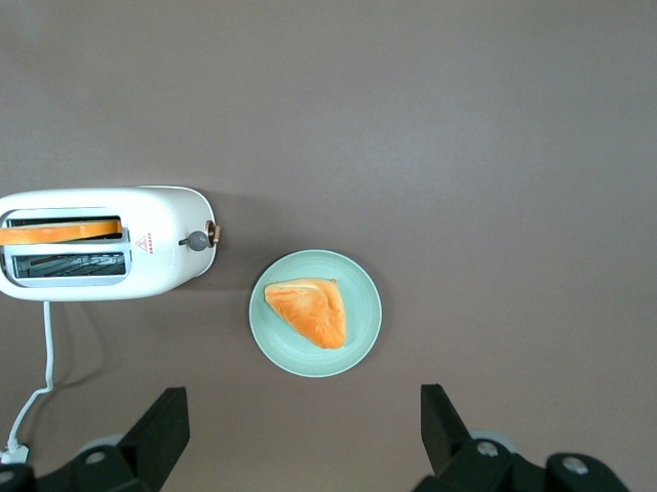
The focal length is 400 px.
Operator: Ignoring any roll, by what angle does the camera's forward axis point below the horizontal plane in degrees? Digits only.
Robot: 83
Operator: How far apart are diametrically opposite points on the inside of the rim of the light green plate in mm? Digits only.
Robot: 184
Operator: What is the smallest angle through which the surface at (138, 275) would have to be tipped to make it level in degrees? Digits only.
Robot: 3
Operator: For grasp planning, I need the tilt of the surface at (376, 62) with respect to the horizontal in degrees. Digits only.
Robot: 0
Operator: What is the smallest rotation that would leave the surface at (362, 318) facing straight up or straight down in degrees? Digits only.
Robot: 11
